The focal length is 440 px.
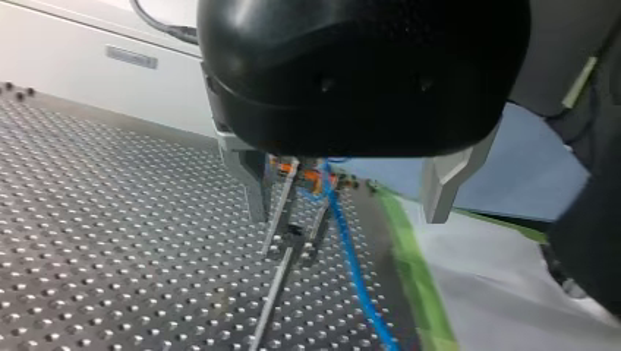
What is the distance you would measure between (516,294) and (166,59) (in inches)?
35.88

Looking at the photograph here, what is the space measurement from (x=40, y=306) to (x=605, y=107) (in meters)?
1.106

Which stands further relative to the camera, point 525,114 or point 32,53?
point 525,114

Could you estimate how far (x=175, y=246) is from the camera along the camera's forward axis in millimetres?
424

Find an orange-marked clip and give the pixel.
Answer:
[311,177]

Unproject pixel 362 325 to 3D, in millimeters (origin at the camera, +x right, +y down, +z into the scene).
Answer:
(42, 123, 403)

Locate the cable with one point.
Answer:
(352, 256)

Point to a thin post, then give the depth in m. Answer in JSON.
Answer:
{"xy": [280, 272], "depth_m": 0.270}

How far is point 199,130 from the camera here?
3.790 feet

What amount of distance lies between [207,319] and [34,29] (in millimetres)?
980

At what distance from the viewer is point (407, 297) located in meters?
0.467

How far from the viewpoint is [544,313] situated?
567 millimetres

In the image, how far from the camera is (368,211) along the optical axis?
63.9 cm

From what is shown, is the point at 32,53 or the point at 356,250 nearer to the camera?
the point at 356,250

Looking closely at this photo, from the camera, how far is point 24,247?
1.172ft

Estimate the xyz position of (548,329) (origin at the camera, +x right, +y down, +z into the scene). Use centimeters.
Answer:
(27.6, 16.7, 53.0)

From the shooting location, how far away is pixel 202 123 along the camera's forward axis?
3.768 ft

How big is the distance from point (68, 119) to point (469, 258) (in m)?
0.579

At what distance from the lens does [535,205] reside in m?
0.843
